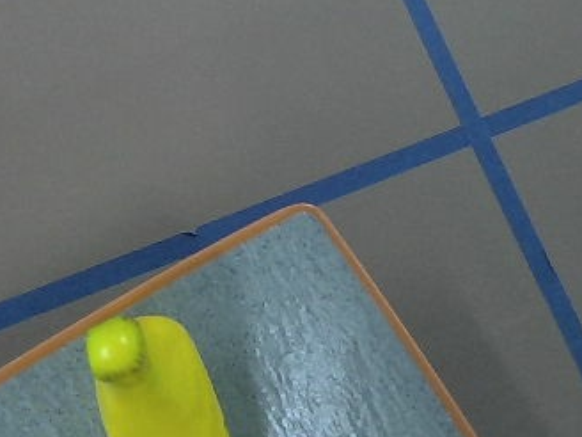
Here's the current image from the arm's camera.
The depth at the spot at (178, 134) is 35.2 cm.
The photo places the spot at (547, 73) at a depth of 38.0 cm.
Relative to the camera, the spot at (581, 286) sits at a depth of 36.3 cm.
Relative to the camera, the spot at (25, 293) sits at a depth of 33.1 cm.
